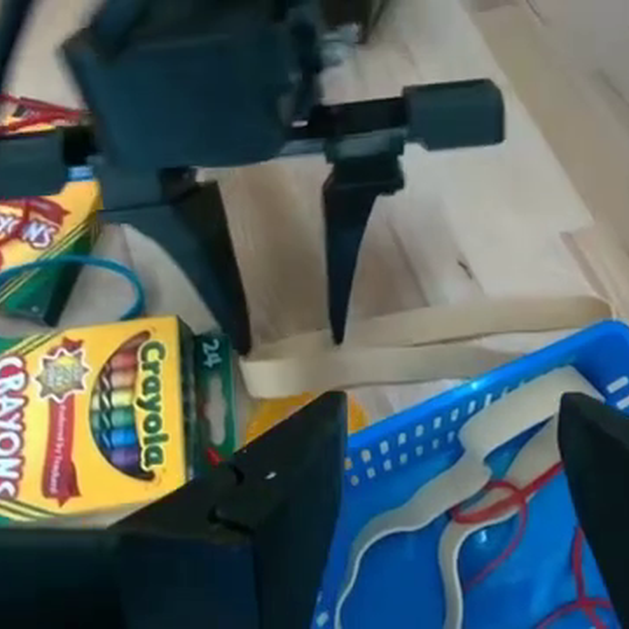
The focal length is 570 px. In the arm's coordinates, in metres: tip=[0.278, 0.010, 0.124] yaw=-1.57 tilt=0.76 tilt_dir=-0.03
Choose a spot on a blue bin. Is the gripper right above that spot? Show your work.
Blue bin: pixel (406, 448)
Going straight down, the gripper lands at: (414, 493)
Error right in the picture: about -0.004 m
Error up in the picture: about 0.014 m
Picture right, in the arm's axes = (cos(yaw), sin(yaw)) = (cos(-1.57), sin(-1.57)) = (0.001, -1.000)
Picture up, in the arm's axes = (-sin(yaw), cos(yaw)) = (1.000, 0.001)
Move = error right * picture right + error up * picture up = -0.004 * (0.001, -1.000) + 0.014 * (1.000, 0.001) = (0.014, 0.004) m
New position = tip + move = (0.278, 0.010) + (0.014, 0.004) = (0.292, 0.014) m
Distance to move = sqrt(0.014^2 + 0.004^2) = 0.015 m
Lined up (within 0.02 m)? 0.015 < 0.02, so yes
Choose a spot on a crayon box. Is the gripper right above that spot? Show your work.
Crayon box: pixel (56, 428)
Going straight down, the gripper lands at: (414, 493)
Error right in the picture: about -0.140 m
Error up in the picture: about 0.020 m
Picture right, in the arm's axes = (cos(yaw), sin(yaw)) = (cos(-1.57), sin(-1.57)) = (0.001, -1.000)
Picture up, in the arm's axes = (-sin(yaw), cos(yaw)) = (1.000, 0.001)
Move = error right * picture right + error up * picture up = -0.140 * (0.001, -1.000) + 0.020 * (1.000, 0.001) = (0.020, 0.140) m
New position = tip + move = (0.278, 0.010) + (0.020, 0.140) = (0.298, 0.150) m
Distance to move = sqrt(0.020^2 + 0.140^2) = 0.141 m
Lined up (within 0.02 m)? 0.141 >= 0.02, so no
